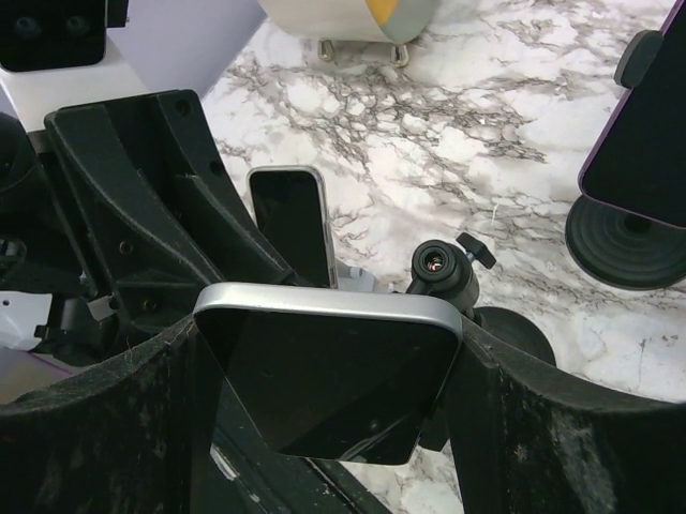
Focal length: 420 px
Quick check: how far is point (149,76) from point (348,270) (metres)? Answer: My estimate is 0.507m.
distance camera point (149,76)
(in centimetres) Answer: Somewhere near 68.7cm.
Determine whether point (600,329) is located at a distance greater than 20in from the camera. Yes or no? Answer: No.
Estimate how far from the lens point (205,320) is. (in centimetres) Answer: Roughly 10.7cm.
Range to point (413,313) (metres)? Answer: About 0.100m.
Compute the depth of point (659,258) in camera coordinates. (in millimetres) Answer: It's roughly 358mm from the lens.
